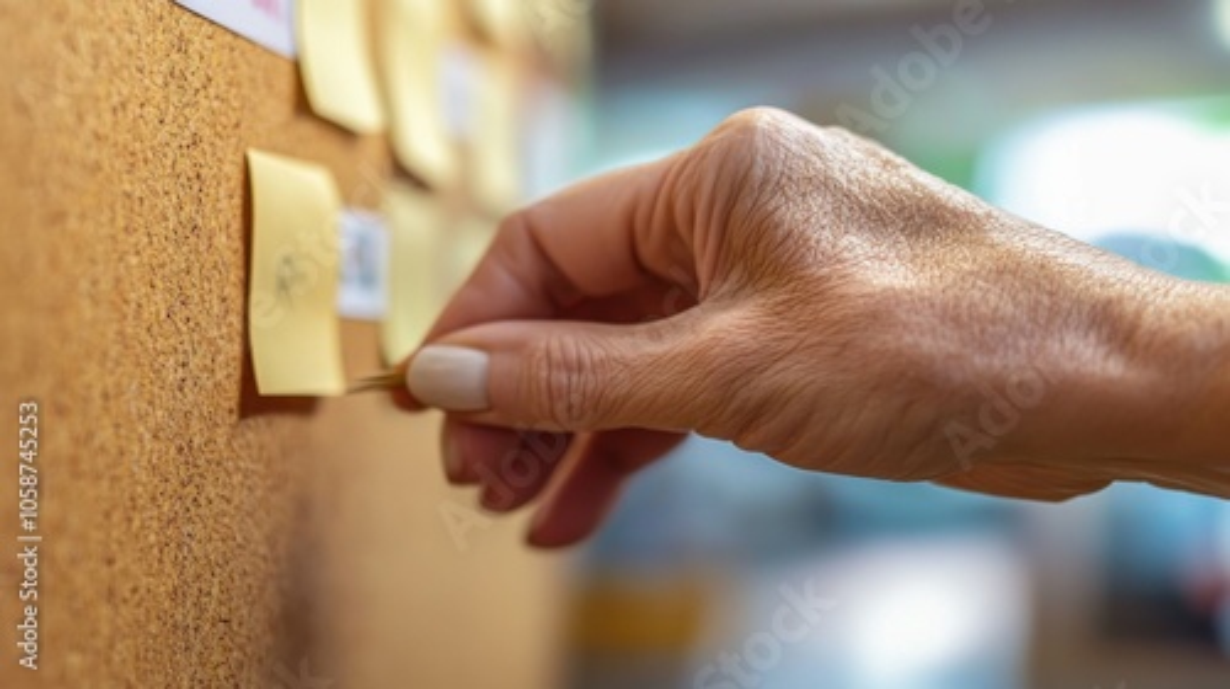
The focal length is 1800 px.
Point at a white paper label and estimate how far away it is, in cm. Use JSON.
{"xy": [362, 266], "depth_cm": 43.5}
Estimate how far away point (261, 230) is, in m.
0.371
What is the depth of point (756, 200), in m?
0.360
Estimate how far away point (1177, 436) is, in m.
0.337
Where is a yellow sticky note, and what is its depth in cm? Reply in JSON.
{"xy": [293, 276], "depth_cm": 38.8}
